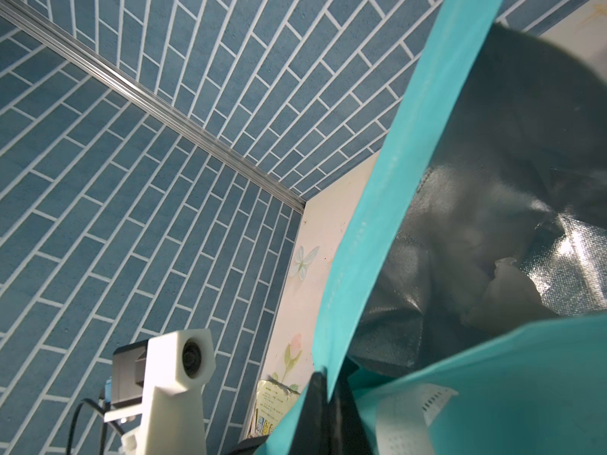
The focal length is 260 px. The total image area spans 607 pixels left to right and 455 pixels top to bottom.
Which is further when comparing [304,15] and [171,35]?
[171,35]

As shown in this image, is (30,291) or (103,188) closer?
(30,291)

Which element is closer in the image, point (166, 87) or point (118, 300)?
point (118, 300)

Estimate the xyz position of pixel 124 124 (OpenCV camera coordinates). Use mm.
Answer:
(-430, -231, 661)

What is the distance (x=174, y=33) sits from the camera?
1.814 ft

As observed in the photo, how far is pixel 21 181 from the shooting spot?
0.524 m

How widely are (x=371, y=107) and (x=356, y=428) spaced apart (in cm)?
59.3

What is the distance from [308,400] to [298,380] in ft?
1.457

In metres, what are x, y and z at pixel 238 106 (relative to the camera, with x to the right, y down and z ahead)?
(-0.155, -0.277, 0.652)

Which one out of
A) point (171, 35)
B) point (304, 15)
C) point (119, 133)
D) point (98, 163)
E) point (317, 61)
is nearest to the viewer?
point (304, 15)

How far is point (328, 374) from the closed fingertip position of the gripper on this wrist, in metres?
0.009

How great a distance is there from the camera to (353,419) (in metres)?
0.067

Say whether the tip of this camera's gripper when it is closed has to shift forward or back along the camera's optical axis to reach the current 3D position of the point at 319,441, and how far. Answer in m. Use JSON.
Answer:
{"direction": "back", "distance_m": 0.032}

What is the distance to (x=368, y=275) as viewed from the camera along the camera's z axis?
3.31 inches

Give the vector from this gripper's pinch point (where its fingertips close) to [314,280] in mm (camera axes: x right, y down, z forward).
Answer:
(20, 59, 481)

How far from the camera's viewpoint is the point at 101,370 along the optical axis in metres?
0.494

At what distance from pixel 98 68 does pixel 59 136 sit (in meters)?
0.185

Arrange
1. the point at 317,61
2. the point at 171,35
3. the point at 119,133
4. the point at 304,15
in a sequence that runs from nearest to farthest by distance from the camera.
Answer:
1. the point at 304,15
2. the point at 317,61
3. the point at 171,35
4. the point at 119,133

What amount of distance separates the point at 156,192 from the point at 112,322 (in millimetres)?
282

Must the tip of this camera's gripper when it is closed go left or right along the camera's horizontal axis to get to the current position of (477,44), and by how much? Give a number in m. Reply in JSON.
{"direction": "right", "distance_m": 0.034}

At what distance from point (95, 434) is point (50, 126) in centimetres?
56.8

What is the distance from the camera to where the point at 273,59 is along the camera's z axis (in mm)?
536

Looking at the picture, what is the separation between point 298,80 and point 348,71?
108mm

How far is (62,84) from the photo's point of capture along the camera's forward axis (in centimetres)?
61.4

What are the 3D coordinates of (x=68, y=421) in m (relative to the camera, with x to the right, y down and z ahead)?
(-0.395, 0.306, 0.452)

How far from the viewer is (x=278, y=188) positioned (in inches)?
33.46

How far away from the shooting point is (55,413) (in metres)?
0.448
